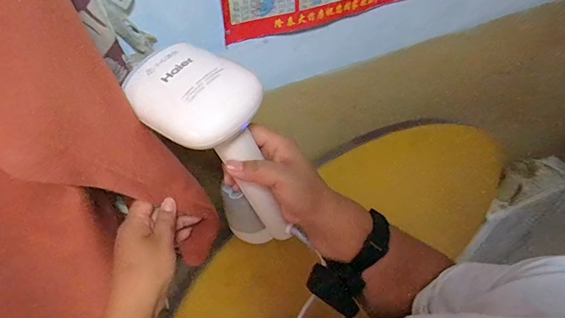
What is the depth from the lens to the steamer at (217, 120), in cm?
39.7
